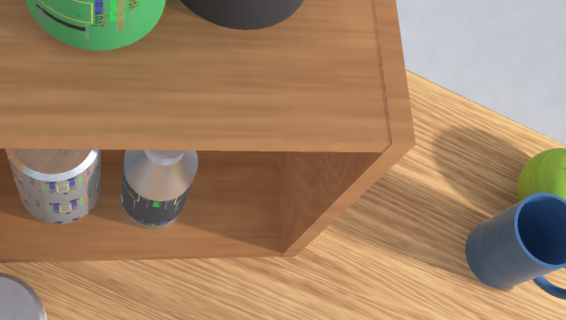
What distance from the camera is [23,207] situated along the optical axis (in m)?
0.63

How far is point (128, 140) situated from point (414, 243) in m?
0.40

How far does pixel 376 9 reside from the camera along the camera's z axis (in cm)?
45.2

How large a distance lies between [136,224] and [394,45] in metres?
0.30

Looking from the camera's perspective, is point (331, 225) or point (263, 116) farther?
point (331, 225)

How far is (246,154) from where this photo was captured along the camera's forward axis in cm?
69.5

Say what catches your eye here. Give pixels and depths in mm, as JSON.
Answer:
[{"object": "bottle", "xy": [156, 186], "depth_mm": 552}, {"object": "mug", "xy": [540, 235], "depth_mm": 713}]

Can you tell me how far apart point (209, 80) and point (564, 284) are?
0.48 m

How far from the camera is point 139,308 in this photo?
2.102ft

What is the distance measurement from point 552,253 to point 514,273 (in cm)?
5.0

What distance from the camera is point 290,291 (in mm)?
675

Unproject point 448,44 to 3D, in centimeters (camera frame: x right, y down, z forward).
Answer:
(42.2, -29.6, 192.9)

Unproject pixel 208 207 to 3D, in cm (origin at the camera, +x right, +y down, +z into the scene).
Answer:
(-6.6, 4.2, 67.0)

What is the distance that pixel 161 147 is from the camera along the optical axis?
0.40m

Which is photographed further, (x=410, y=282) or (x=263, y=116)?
(x=410, y=282)

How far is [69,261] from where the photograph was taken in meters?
0.64

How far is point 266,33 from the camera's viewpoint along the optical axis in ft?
1.41
